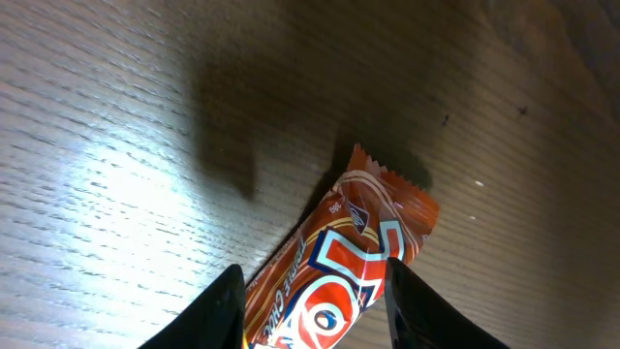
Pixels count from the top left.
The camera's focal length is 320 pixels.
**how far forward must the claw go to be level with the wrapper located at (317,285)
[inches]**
0.5

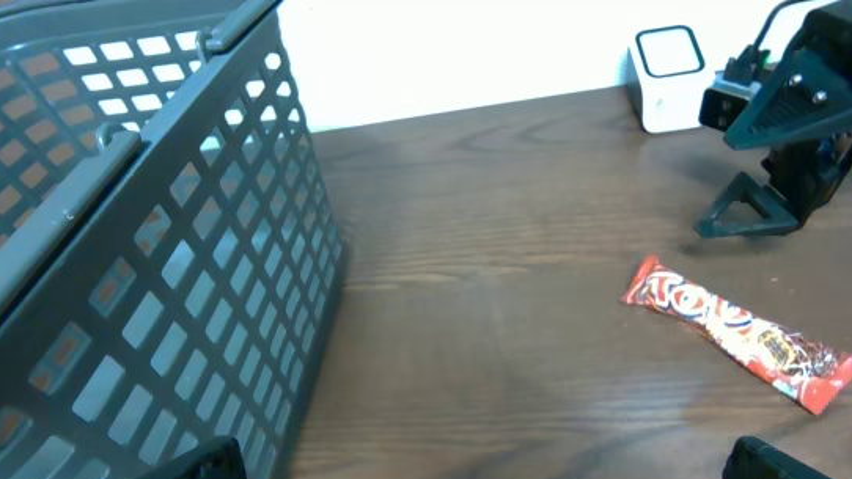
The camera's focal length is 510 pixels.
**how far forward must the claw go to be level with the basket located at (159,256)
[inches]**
5.8

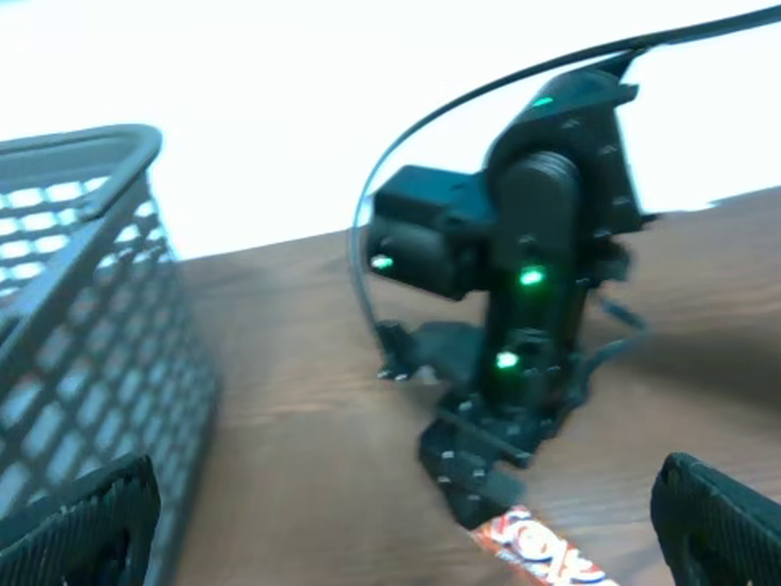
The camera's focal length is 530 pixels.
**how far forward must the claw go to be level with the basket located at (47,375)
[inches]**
5.9

